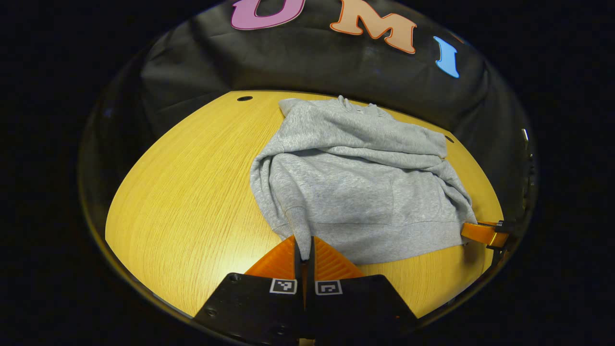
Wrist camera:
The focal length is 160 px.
please estimate depth for the point at <309, 139>
(in inches) Round it. 9 inches.
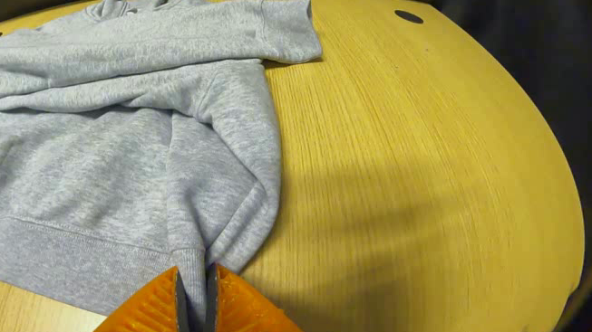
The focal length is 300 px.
please estimate depth for the collar at <134, 5>
(in inches) Round it. 13 inches.
